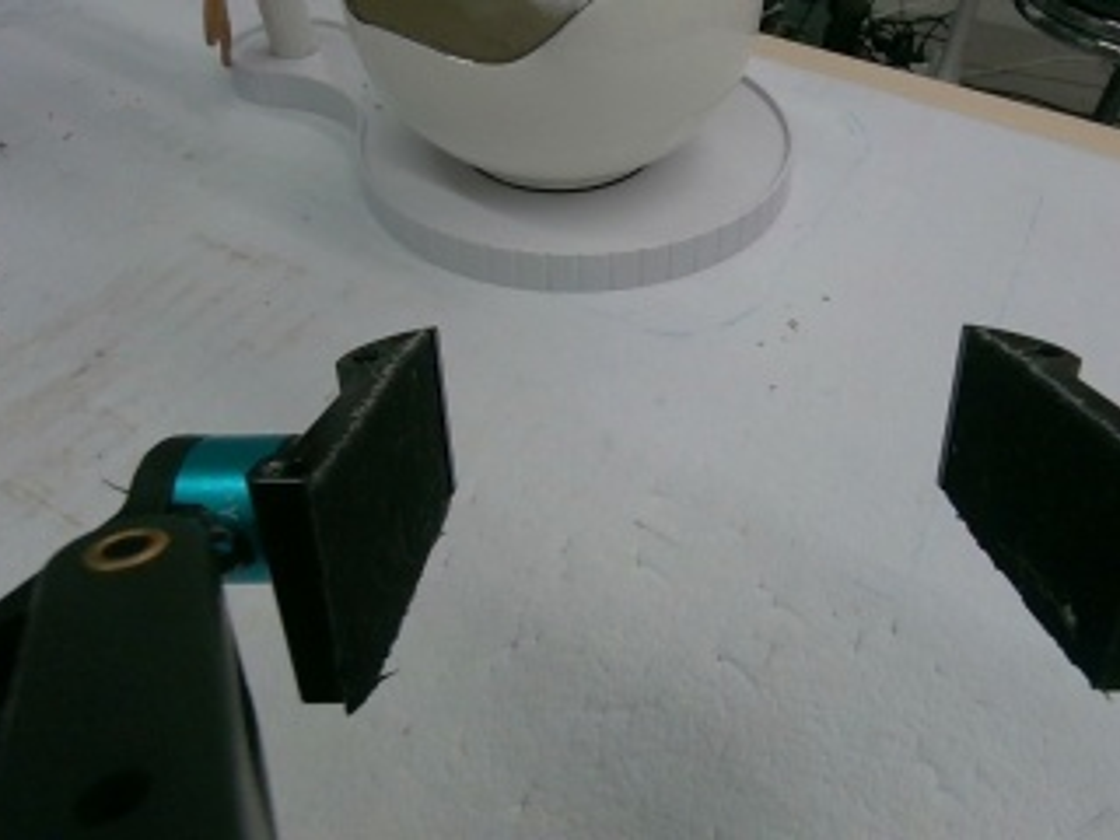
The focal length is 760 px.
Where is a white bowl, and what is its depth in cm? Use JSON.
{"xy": [561, 117], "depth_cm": 22.0}
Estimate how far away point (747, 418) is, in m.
0.217
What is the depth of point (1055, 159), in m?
0.318
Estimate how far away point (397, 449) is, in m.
0.093
